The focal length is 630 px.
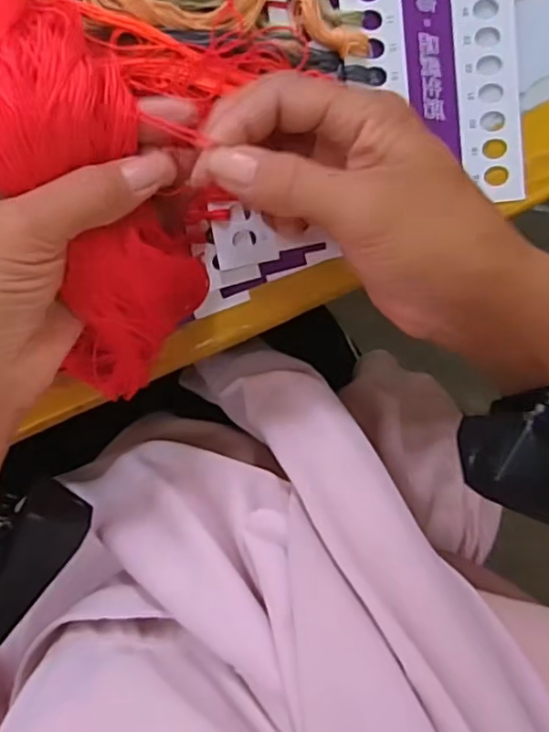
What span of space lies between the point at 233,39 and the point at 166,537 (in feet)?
0.72

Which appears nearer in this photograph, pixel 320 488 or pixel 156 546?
pixel 320 488

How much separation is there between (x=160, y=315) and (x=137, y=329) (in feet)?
0.04

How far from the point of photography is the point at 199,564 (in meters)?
0.24

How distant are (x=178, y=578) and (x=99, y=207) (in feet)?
0.46

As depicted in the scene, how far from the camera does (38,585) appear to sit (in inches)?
10.99

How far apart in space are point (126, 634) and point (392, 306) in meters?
0.17

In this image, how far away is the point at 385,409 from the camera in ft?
1.28

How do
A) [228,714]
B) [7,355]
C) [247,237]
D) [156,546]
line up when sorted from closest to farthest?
[228,714]
[7,355]
[156,546]
[247,237]

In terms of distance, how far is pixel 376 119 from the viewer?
226 mm

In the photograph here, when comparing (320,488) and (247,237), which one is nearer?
(320,488)

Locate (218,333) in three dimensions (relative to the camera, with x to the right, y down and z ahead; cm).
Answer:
(-3.0, -1.9, 32.5)

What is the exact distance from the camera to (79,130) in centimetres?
21.9

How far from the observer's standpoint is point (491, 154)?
31.0 cm

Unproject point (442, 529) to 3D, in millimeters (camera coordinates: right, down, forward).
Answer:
(97, 93, 388)

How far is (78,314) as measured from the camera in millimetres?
254

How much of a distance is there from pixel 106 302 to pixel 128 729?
14.5 cm

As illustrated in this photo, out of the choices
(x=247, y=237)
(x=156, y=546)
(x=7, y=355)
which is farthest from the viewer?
(x=247, y=237)

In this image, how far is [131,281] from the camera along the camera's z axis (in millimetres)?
247

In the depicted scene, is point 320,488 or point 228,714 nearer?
point 228,714

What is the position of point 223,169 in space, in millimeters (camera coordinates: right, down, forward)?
(-20, -75, 229)

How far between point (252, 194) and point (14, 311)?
9.5 cm

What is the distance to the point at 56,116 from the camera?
0.21m
